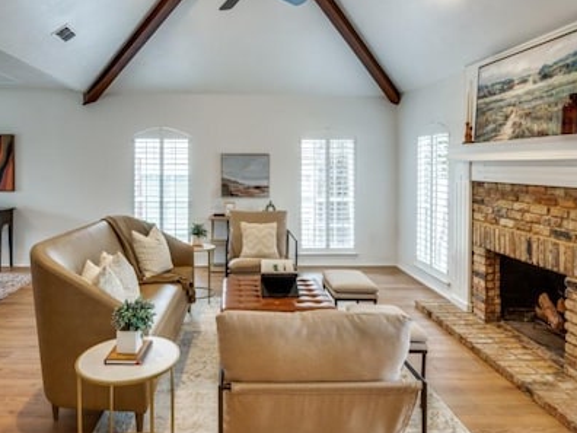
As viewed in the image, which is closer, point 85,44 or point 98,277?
point 98,277

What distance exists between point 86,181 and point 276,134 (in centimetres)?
311

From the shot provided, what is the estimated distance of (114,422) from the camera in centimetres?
303

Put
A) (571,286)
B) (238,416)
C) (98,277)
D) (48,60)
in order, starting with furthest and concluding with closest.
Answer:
(48,60), (571,286), (98,277), (238,416)

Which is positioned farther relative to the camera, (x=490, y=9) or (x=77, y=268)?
(x=490, y=9)

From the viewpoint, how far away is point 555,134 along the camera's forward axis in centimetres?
379

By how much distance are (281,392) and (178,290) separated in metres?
2.53

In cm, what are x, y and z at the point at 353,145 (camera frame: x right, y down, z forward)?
(103, -118, 756)

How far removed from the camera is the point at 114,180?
713 cm

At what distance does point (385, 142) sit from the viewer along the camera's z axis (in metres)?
7.61

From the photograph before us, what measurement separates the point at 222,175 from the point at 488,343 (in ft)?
14.7

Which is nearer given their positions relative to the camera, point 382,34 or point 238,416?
point 238,416

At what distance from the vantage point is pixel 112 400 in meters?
2.70

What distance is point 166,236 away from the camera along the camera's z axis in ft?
17.2

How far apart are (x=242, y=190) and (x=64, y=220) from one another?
2.85 metres

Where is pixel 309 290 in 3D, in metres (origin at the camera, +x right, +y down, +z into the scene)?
(0.18, 0.68, 4.40)

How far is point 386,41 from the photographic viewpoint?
5.85m

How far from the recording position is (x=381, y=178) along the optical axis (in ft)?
25.1

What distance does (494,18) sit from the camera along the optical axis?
4.24 meters

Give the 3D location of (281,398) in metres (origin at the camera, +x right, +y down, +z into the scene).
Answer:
(-0.04, 0.76, 2.00)

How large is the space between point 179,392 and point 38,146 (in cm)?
523

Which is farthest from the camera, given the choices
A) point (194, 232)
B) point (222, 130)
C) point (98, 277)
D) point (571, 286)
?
point (222, 130)

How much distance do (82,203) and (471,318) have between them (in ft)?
18.6
